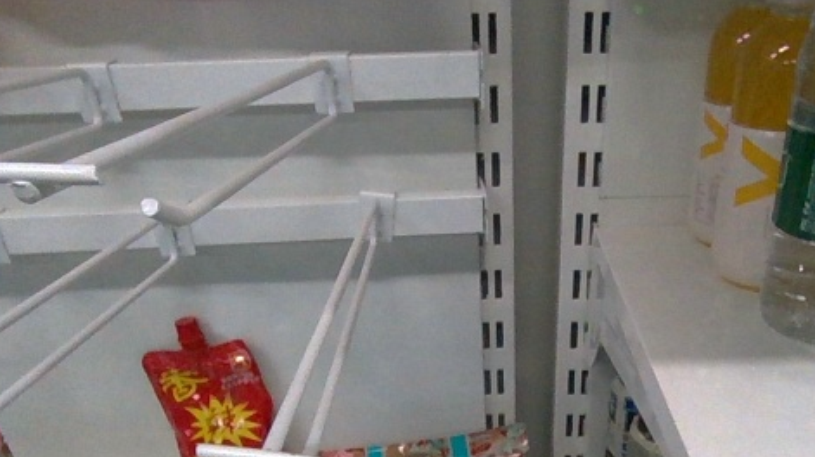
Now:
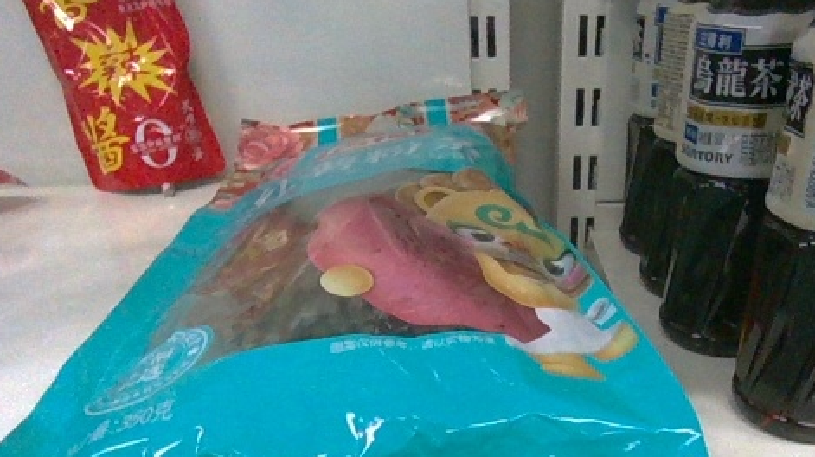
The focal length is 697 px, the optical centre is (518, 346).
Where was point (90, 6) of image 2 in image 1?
[200, 384]
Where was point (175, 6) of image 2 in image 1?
[262, 381]
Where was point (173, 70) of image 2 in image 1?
[260, 423]
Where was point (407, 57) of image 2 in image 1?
[438, 401]
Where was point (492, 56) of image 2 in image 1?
[504, 395]
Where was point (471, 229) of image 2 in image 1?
out of view
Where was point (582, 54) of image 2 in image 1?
[575, 395]
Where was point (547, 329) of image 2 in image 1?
out of view
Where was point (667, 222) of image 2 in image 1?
out of view
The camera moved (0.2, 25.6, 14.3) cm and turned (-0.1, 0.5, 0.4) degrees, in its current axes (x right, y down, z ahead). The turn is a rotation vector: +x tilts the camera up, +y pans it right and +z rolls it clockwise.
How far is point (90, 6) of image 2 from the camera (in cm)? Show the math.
In image 1: (200, 384)
Lens distortion: too large to triangulate
Depth ≈ 44.3 cm
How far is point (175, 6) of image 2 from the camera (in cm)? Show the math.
In image 1: (262, 381)
Lens distortion: small
Without the rotation = (262, 381) rotated by (0.1, -0.5, -0.4) degrees = (255, 382)
Parallax in y = 382 - 6 = 376 px
Pixels from centre = 382 - 346 = 36 px
Depth = (focal length * move down - pixels from centre * move ahead) / parallax = (697 * 25.6 - 36 * 14.3) / 376 = (17843.2 - 514.8) / 376 = 17328.4 / 376 = 46.1 cm
